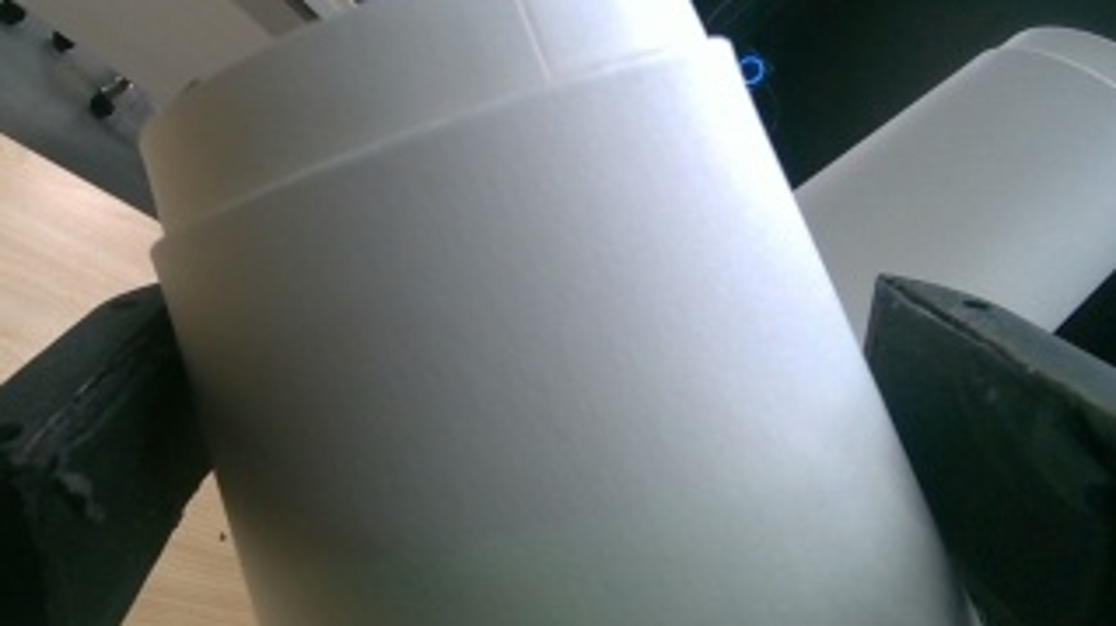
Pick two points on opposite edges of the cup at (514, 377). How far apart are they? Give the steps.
True span ~ 6.3 cm
Edge pixels: (212, 447), (839, 302)
Span in pixels = sqrt((839 - 212)**2 + (447 - 302)**2) = 644 px
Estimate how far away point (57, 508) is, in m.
0.063
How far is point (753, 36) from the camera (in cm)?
160.4
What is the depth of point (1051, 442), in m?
0.066
